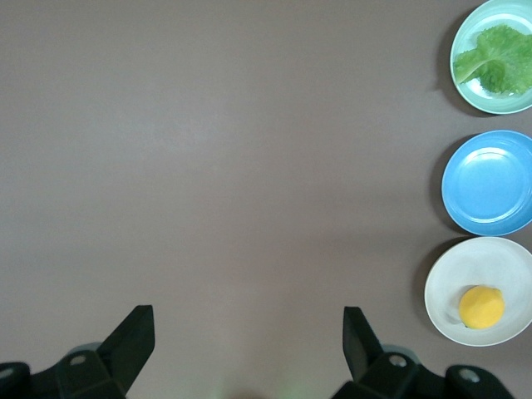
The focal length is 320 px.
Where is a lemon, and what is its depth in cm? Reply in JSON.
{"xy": [480, 307], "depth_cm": 60.0}
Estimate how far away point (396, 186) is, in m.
0.625
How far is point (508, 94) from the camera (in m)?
0.579
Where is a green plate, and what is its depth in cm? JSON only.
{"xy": [490, 105], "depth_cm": 58.4}
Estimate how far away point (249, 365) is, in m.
0.692
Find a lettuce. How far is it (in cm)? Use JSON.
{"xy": [499, 68], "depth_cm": 56.5}
